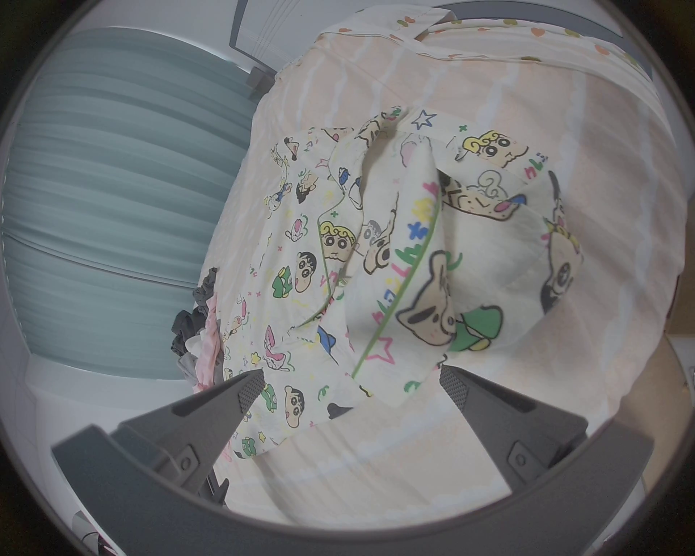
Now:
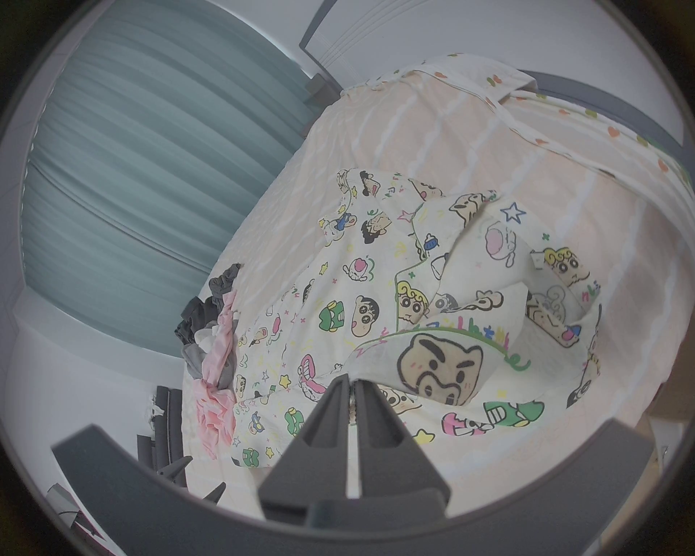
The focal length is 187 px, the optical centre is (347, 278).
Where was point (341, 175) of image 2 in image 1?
[273, 150]
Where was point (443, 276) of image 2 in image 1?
[363, 204]
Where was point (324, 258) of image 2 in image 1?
[268, 230]
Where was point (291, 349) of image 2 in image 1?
[255, 325]
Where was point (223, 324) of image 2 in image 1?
[209, 326]
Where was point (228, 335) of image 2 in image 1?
[214, 335]
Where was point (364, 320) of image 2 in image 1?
[304, 275]
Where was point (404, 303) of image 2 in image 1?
[328, 242]
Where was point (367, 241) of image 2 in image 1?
[300, 201]
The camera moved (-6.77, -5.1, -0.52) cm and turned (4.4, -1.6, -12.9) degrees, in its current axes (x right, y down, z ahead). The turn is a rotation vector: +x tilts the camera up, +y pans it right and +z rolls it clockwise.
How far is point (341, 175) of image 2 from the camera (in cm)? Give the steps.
In image 1: (273, 150)
Lens distortion: too large to triangulate
Depth by eye ≈ 33.8 cm
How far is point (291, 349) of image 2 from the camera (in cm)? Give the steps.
In image 1: (255, 325)
Lens distortion: too large to triangulate
Depth by eye ≈ 28.5 cm
